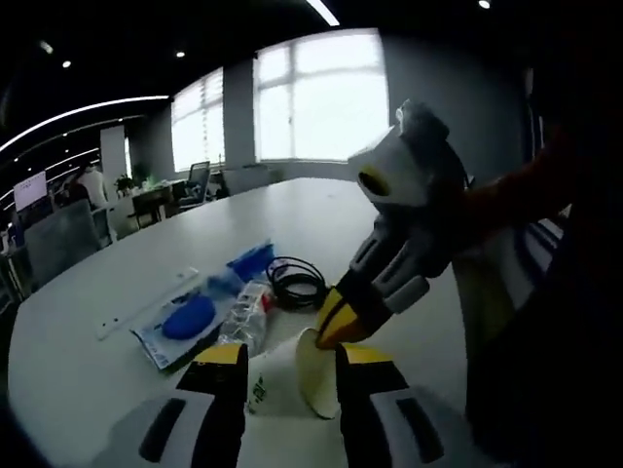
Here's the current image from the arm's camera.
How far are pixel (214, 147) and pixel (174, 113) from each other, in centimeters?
Roughly 187.7 centimeters.
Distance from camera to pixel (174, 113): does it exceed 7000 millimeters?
No.
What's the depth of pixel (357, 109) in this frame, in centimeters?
Roughly 176.6 centimeters.
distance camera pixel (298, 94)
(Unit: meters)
Roughly 2.017 meters.
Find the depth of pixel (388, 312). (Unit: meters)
Roughly 0.137 meters.
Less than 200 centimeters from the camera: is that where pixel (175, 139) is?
No.
